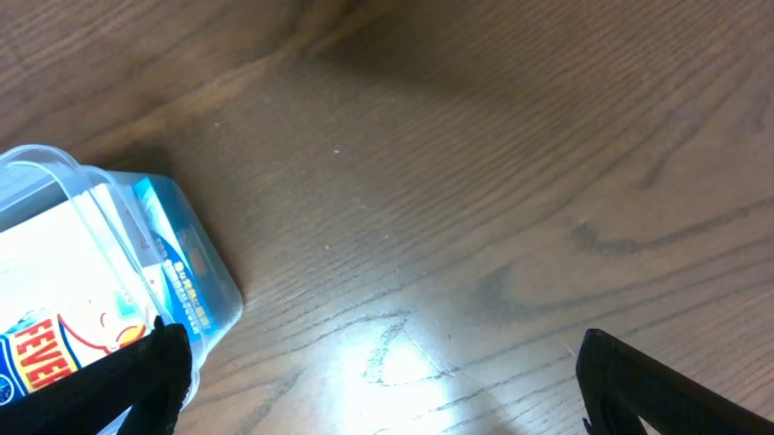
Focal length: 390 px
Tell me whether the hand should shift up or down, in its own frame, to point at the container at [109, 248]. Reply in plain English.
Go down.
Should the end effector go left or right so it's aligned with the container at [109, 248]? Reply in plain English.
Easy: left.
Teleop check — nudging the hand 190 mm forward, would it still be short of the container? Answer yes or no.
no
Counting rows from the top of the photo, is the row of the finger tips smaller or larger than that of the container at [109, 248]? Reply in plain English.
The row number is larger for the finger tips.
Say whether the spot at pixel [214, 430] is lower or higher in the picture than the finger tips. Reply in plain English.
In the picture, the spot at pixel [214, 430] appears lower than the finger tips.
